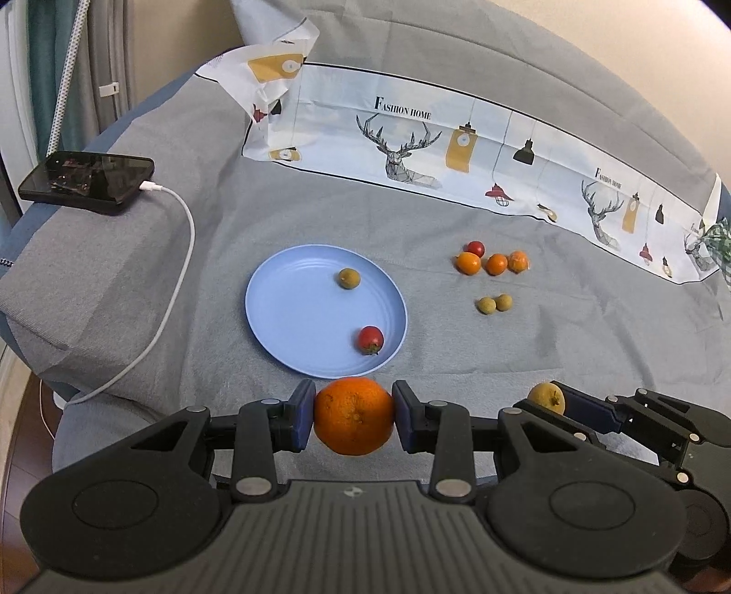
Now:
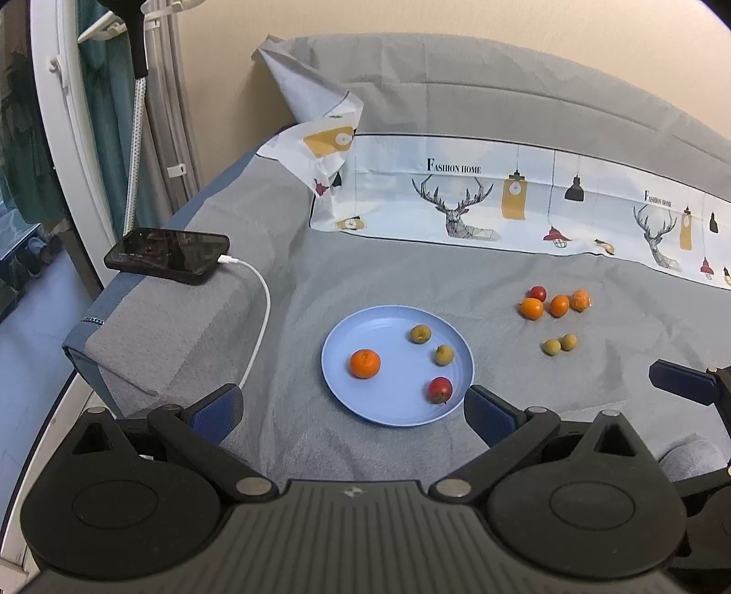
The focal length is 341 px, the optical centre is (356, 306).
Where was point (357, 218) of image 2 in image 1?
[292, 149]
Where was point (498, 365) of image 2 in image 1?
[430, 318]
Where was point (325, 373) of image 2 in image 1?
[249, 315]
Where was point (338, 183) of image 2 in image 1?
[278, 111]
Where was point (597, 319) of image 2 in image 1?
[533, 283]
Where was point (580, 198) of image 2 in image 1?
[530, 161]
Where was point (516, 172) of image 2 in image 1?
[468, 125]
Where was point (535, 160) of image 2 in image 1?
[489, 116]
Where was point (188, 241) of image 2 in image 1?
[113, 166]
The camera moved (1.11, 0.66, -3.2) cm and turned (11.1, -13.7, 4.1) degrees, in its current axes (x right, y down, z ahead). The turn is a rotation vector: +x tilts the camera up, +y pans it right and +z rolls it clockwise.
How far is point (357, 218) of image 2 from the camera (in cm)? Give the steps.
Same point in image 1: (292, 149)
Lens distortion: too large to triangulate
Estimated depth ≈ 70.0 cm
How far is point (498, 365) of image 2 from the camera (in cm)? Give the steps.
Same point in image 1: (430, 318)
Lens distortion: too large to triangulate
Estimated depth ≈ 43.3 cm
